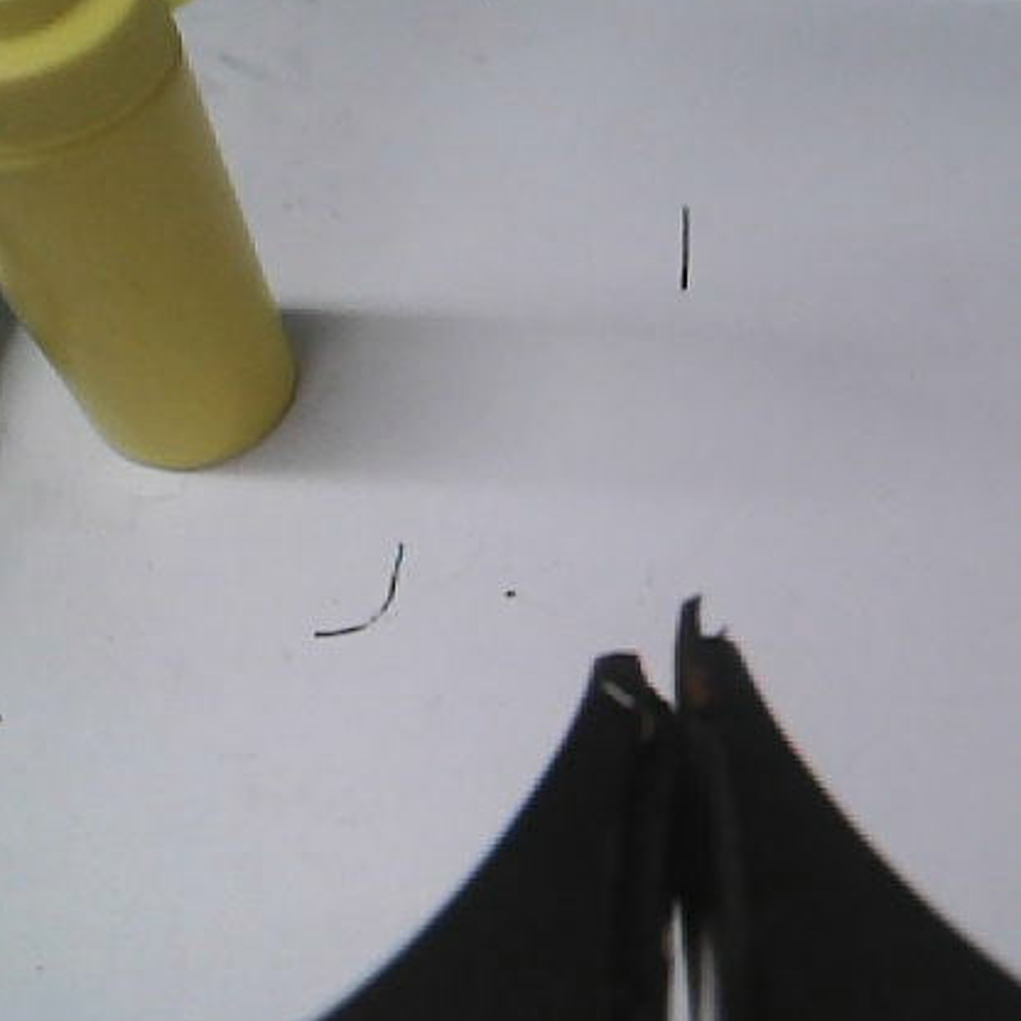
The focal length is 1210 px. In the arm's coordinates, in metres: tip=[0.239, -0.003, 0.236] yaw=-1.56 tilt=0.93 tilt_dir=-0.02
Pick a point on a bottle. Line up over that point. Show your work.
Bottle: pixel (87, 182)
Where the gripper would land: (644, 1018)
Offset right in the picture ≈ -0.121 m
Offset up in the picture ≈ 0.148 m
Picture right, in the arm's axes = (cos(yaw), sin(yaw)) = (cos(-1.56), sin(-1.56)) = (0.011, -1.000)
Picture up, in the arm's axes = (-sin(yaw), cos(yaw)) = (1.000, 0.011)
Move = offset right × picture right + offset up × picture up = -0.121 × (0.011, -1.000) + 0.148 × (1.000, 0.011) = (0.147, 0.123) m
Target = tip + move = (0.239, -0.003) + (0.147, 0.123) = (0.386, 0.120) m
Distance to move = √(0.147² + 0.123²) = 0.192 m
Lined up already (within 0.02 m)? 0.192 ≥ 0.02, so no
